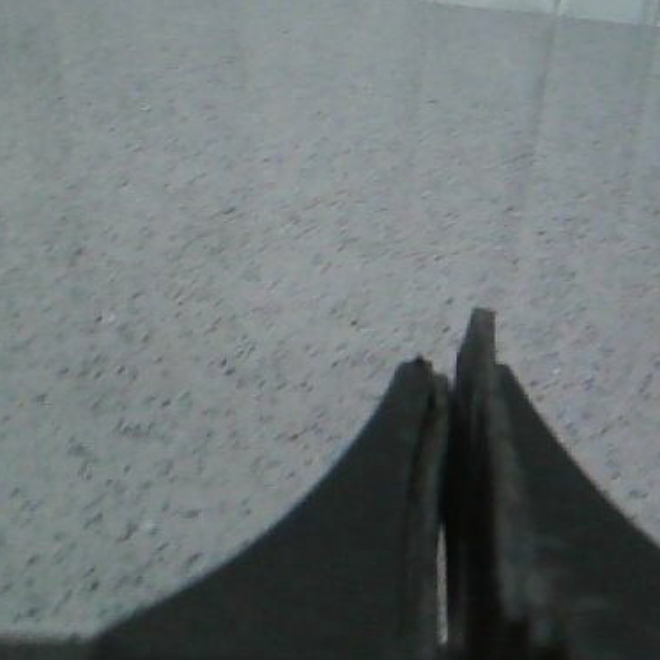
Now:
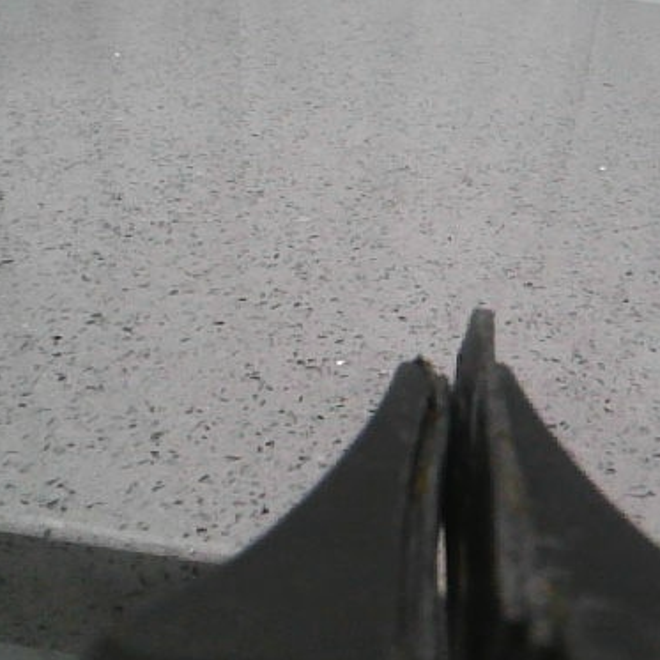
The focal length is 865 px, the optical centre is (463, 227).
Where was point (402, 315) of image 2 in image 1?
[231, 371]
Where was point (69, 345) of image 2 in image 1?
out of view
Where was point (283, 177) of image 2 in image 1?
[105, 232]
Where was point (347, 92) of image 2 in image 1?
[170, 129]
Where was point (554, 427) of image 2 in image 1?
hidden
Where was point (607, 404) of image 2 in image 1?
hidden
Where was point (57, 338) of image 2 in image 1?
out of view
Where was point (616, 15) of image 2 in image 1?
[442, 22]
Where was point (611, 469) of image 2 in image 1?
hidden
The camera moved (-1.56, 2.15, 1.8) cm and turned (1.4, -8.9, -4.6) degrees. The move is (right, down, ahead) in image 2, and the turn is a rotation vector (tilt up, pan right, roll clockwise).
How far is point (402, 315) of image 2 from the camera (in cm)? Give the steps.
Match in image 1: (231, 371)
Lens distortion: small
Without the rotation = (231, 371) rotated by (-1.4, 8.9, 4.6) degrees = (358, 375)
Shift in y = 375 - 315 = 60 px
Pixels from centre = 375 - 227 = 148 px
Depth = (focal length × move down - pixels from centre × move ahead) / shift = (865 × 2.15 - 148 × 1.8) / 60 = (1859.75 - 266.4) / 60 = 1593.35 / 60 = 26.6 cm
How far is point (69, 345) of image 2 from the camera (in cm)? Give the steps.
Match in image 1: out of view, so can't triangulate
Depth by eye ≈ 23.5 cm
